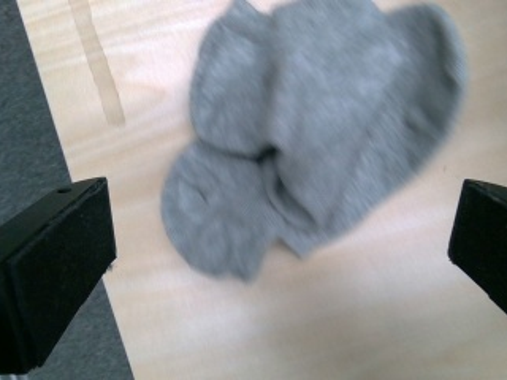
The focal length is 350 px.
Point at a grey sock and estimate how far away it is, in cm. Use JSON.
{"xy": [311, 125], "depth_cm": 15.4}
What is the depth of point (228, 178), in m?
0.169
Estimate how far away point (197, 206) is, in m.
0.171
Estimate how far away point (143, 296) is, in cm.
17.8
